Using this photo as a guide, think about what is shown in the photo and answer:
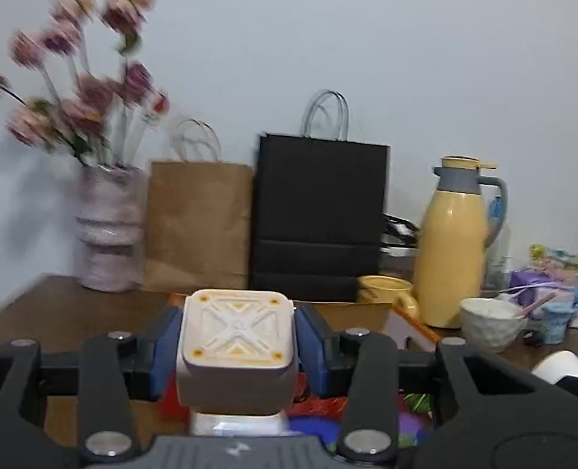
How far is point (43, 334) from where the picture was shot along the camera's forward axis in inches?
21.77

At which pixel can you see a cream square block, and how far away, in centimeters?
(237, 353), 13.4 centimeters

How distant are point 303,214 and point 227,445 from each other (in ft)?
2.547

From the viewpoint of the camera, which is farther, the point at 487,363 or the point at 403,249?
the point at 403,249

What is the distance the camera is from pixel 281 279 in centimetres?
84.1

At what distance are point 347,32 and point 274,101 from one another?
233 millimetres

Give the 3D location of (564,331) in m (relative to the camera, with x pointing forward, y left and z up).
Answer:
(0.696, -0.516, -0.186)

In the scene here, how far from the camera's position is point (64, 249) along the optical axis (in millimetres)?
871

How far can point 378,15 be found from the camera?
0.904 metres

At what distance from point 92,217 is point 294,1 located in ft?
2.038

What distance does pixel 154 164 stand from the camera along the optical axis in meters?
0.850

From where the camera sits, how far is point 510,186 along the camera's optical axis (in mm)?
1026

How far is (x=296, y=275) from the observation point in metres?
0.844

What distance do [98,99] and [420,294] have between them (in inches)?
26.09

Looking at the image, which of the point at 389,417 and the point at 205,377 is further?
the point at 205,377

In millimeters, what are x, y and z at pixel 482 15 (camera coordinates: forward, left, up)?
(948, -507, 540)

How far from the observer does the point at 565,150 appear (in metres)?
1.047

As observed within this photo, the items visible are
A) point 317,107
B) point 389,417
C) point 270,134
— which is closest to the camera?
point 389,417
